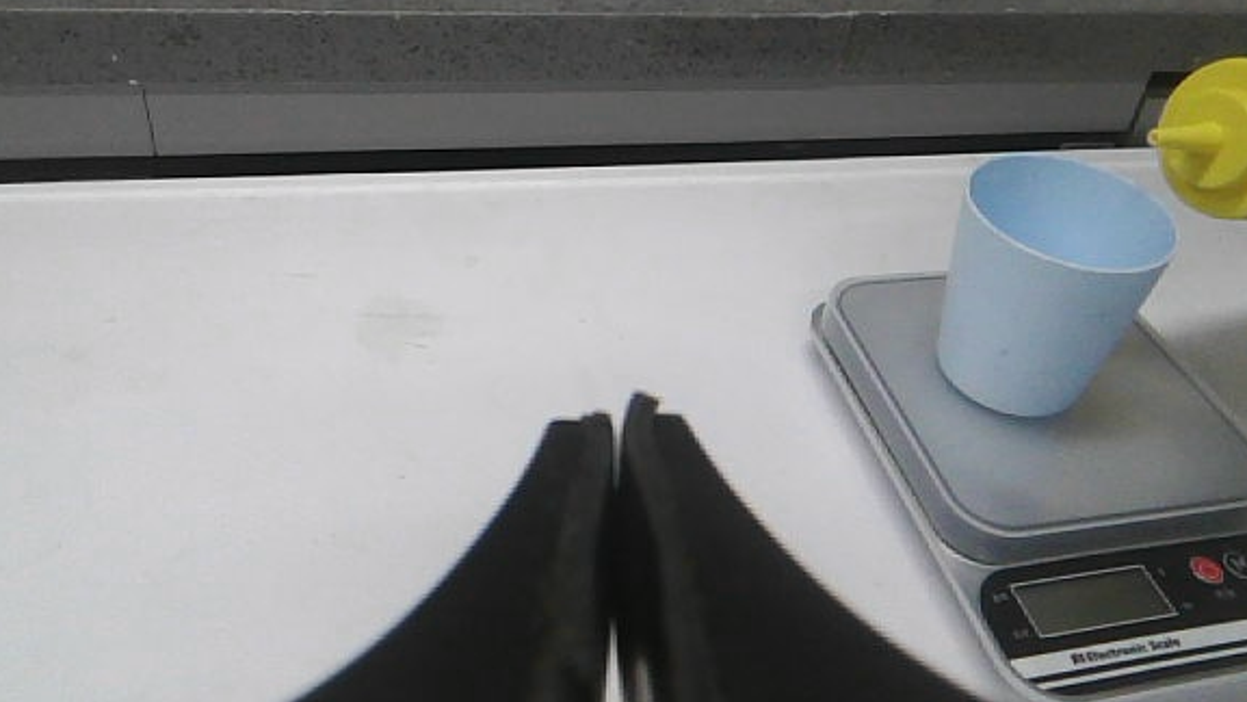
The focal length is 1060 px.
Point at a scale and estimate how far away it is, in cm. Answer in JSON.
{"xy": [1116, 542], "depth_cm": 38.4}
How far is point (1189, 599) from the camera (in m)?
0.371
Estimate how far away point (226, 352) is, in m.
0.466
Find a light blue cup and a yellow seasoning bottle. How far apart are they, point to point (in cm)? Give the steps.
Light blue cup: pixel (1042, 308), depth ≈ 37.5 cm
Yellow seasoning bottle: pixel (1230, 135), depth ≈ 38.6 cm
Difference across the image ≈ 9.5 cm
Depth difference = 38.6 - 37.5 = 1.1 cm
Distance = sqrt(difference across the image^2 + depth difference^2) = sqrt(9.5^2 + 1.1^2) = 9.6 cm
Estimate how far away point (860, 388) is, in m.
0.441
